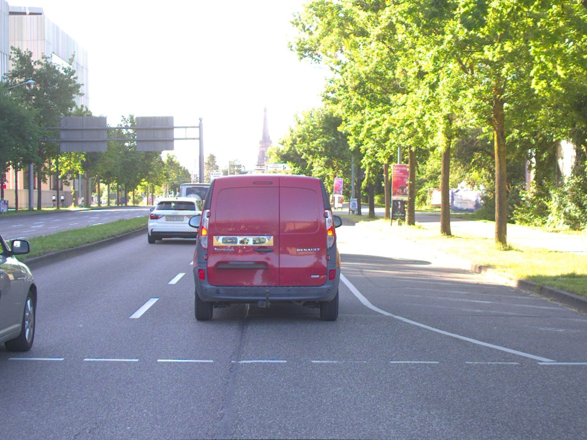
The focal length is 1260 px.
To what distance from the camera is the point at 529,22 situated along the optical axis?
2467 cm

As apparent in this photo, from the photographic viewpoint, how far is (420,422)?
887cm

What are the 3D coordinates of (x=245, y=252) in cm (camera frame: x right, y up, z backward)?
(-54, -37, -1423)

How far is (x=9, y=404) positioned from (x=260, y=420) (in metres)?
1.91

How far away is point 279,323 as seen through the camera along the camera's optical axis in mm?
15260

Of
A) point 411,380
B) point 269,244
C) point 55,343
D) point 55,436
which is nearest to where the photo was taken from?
point 55,436

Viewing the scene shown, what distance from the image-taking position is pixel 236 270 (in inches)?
563

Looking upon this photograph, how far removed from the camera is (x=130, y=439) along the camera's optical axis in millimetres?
8125

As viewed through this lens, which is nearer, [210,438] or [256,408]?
[210,438]

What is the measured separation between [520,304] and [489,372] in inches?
294

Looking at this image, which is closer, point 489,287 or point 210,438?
point 210,438

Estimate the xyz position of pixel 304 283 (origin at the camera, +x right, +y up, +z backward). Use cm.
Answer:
(13, -72, -1427)

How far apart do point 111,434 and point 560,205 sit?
42147 mm

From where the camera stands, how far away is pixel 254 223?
46.9 ft

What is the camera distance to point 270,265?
1426 cm

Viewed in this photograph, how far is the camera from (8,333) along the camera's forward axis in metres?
10.9

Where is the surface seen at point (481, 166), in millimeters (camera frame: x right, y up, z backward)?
(10449, 2973, -70026)

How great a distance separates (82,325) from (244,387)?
5002 millimetres

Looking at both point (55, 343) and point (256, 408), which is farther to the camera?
point (55, 343)

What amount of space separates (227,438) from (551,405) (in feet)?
9.14

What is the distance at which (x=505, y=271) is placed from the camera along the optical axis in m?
24.9

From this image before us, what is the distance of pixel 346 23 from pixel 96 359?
1181 inches

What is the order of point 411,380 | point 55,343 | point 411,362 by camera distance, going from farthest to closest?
point 55,343
point 411,362
point 411,380
